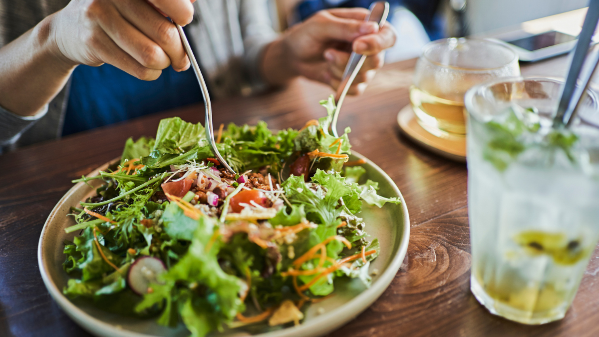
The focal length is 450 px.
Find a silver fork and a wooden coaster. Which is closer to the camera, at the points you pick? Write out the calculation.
Silver fork: pixel (206, 100), depth ≈ 31.6 cm
Wooden coaster: pixel (431, 139), depth ≈ 41.7 cm
Depths: 31.6 < 41.7
Answer: silver fork
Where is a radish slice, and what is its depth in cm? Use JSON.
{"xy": [145, 273], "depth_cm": 24.4}
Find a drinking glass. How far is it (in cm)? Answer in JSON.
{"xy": [455, 80], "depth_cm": 38.9}
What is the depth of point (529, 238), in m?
0.209
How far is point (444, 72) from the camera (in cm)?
39.5
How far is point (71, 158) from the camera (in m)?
0.424
